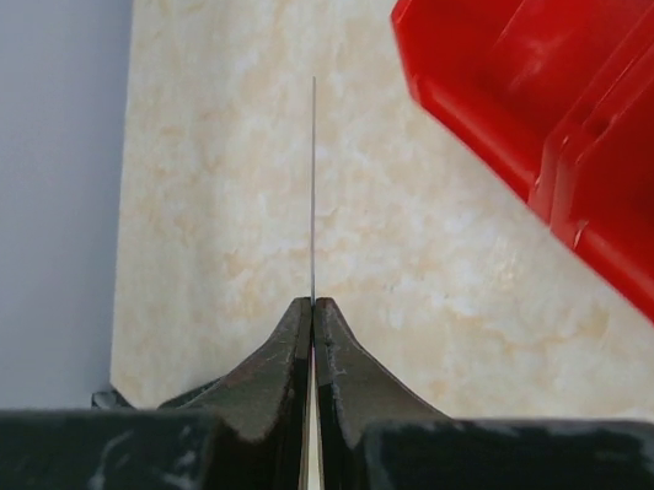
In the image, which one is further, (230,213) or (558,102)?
(230,213)

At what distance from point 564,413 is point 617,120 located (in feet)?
0.546

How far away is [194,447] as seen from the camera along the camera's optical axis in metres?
0.032

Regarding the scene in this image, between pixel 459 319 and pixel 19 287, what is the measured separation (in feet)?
2.210

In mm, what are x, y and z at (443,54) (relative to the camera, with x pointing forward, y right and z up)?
(293, 65, 106)

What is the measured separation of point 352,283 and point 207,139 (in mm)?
268

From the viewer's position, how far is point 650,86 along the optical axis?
0.180 metres

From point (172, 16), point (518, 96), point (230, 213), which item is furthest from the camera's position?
point (172, 16)

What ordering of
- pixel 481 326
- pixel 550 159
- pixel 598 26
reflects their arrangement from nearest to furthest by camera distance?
pixel 550 159
pixel 598 26
pixel 481 326

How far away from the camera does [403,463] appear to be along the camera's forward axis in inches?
1.25

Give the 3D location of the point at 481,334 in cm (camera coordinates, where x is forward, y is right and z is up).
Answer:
(32.1, 9.3, -5.4)

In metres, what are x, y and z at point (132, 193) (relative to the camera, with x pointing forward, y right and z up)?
(0.734, -0.270, 0.071)

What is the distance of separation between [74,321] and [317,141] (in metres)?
0.574

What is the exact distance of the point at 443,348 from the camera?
1.125 feet

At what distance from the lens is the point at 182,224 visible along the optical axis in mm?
619

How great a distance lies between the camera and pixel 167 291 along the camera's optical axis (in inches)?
25.54

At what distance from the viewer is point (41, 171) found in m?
0.753

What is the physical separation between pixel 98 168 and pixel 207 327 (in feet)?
1.237

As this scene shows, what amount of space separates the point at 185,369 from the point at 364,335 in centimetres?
30.0

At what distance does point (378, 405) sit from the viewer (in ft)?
0.252

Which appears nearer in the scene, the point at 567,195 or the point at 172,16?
the point at 567,195

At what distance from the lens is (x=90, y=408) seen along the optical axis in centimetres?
85.0

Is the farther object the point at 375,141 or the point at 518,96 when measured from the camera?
the point at 375,141
